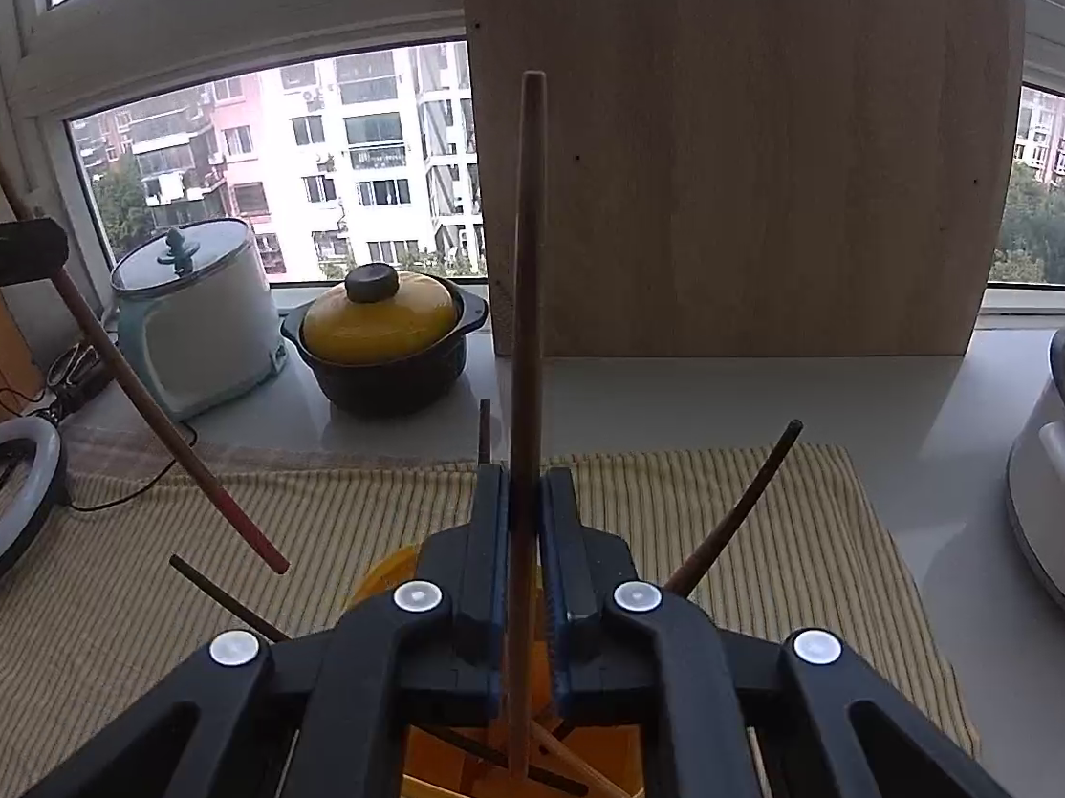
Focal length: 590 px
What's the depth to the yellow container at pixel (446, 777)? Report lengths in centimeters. 25.5
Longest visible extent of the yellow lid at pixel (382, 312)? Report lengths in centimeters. 14.4
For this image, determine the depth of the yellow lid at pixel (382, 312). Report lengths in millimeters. 513
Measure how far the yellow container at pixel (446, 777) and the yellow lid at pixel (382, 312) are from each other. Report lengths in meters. 0.377
